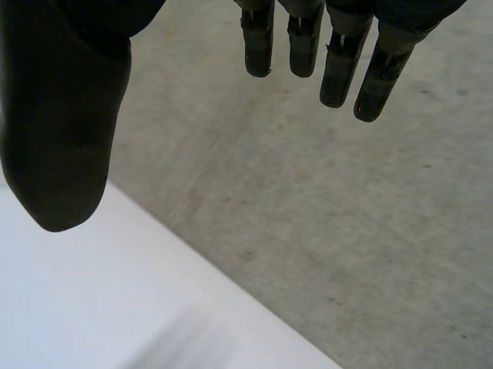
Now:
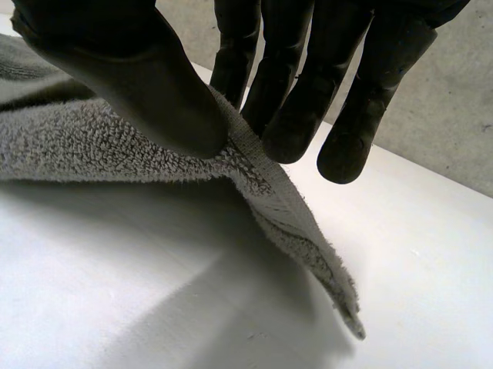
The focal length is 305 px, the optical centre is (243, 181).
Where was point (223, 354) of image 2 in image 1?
out of view
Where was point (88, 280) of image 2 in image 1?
out of view
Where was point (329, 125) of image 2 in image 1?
[212, 268]
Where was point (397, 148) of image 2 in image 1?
[266, 301]
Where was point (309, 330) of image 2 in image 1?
out of view
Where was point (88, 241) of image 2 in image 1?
out of view
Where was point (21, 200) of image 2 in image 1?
out of view
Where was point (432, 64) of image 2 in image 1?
[299, 239]
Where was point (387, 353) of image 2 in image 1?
out of view
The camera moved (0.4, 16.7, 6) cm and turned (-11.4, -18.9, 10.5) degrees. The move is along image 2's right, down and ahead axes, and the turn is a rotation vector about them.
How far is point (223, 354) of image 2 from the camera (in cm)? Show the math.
Match in image 1: out of view, so can't triangulate
Estimated depth ≈ 15.1 cm
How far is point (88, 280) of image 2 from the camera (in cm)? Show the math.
Match in image 1: out of view, so can't triangulate
Estimated depth ≈ 16.4 cm
